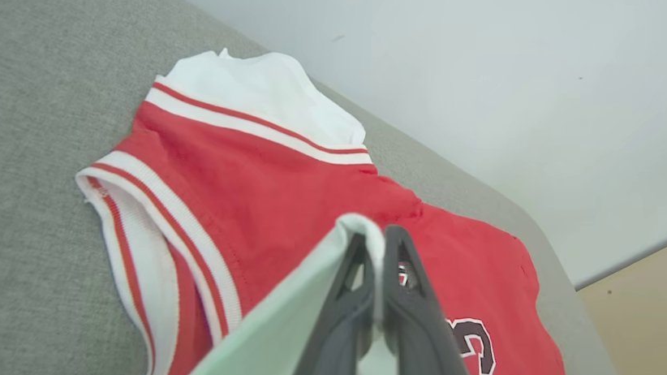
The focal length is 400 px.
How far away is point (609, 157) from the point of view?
76.6 centimetres

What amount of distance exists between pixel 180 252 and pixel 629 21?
696 millimetres

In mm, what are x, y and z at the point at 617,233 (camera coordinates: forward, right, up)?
(958, 746, -117)

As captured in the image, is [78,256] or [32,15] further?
[32,15]

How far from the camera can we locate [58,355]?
0.472ft

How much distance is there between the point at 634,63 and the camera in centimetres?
61.6

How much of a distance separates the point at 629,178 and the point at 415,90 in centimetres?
56.3

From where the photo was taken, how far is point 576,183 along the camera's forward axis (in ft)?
2.69

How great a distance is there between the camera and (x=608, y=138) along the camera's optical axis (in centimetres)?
72.9

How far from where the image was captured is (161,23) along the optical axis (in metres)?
0.32

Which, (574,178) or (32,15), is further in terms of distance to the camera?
(574,178)

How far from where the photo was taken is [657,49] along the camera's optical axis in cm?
59.8

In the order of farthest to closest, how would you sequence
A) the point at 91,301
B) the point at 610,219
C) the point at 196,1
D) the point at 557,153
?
the point at 610,219 → the point at 557,153 → the point at 196,1 → the point at 91,301

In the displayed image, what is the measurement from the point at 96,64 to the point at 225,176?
0.323 ft

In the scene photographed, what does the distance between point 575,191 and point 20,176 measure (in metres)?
0.94

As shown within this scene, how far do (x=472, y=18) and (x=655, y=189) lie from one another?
2.167 feet

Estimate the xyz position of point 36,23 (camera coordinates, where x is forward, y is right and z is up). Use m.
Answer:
(0.233, -0.161, 0.088)

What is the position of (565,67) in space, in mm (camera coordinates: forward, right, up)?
(622, 374, 194)

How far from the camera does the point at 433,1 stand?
544mm

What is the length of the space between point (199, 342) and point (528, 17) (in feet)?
1.98

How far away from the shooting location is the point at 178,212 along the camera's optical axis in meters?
0.20

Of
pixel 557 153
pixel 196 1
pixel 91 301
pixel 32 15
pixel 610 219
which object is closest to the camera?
pixel 91 301

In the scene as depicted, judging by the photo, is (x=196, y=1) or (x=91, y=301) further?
(x=196, y=1)
